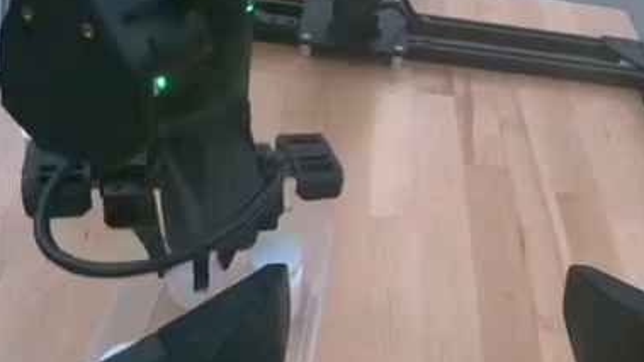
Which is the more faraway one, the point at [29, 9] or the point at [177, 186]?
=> point at [177, 186]
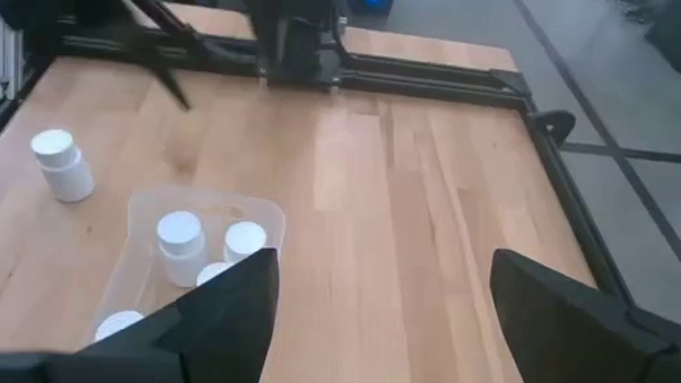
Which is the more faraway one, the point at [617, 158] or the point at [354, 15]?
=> point at [354, 15]
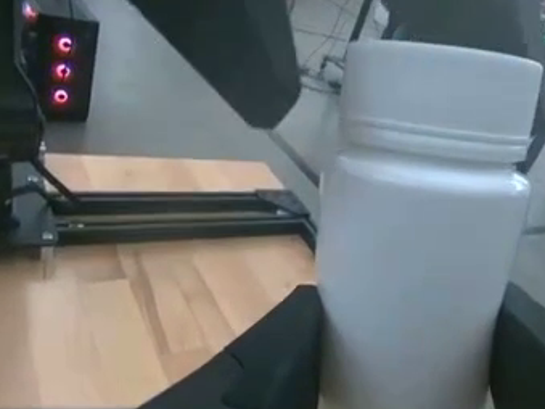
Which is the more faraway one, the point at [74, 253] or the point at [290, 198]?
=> point at [290, 198]
